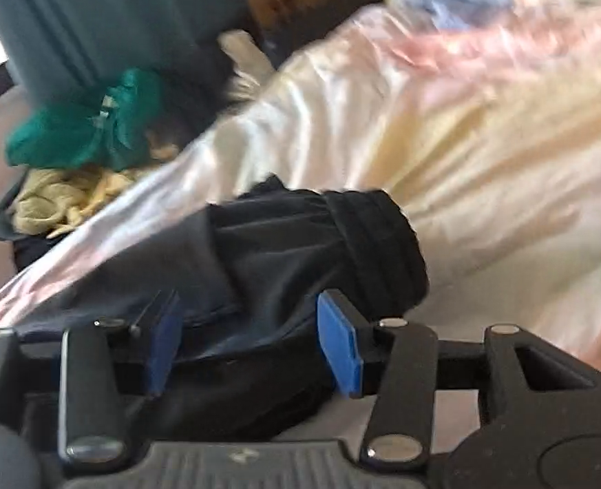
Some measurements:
The estimated depth of the duvet at (549, 167) from the camera is 38.6 cm.
The distance from the camera to the spot at pixel (580, 14) is 54.3 cm.
The distance between the lens and the spot at pixel (581, 236) is 32.5 cm.
The range from the camera to the spot at pixel (434, 191) is 44.0 cm.
The spot at pixel (536, 13) lies at roughly 60.6 cm from the camera.
Between the spot at pixel (580, 14) and the spot at pixel (581, 236), the distance is 39.5 cm.
